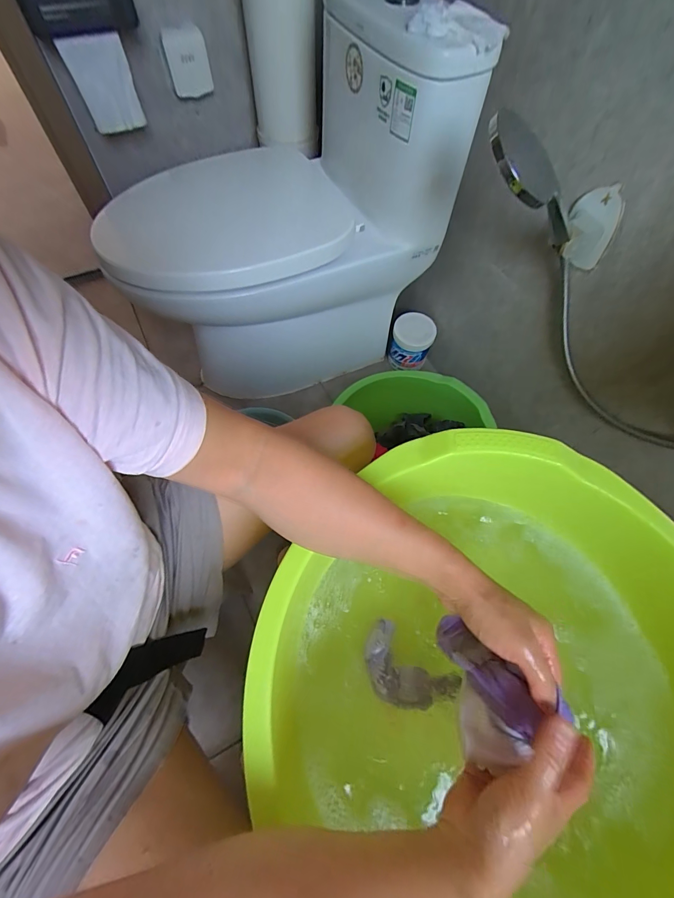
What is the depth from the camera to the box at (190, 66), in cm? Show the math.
Opposite edges: (180, 26), (195, 100)
Actual span parallel to the image plane ≈ 17.5 cm
Span in pixels = sqrt((195 - 180)^2 + (100 - 26)^2) = 76 px
Focal length ≈ 360 px
Distance from the camera = focal length * actual span / span in pixels = 360 * 17.5 / 76 = 82.9 cm
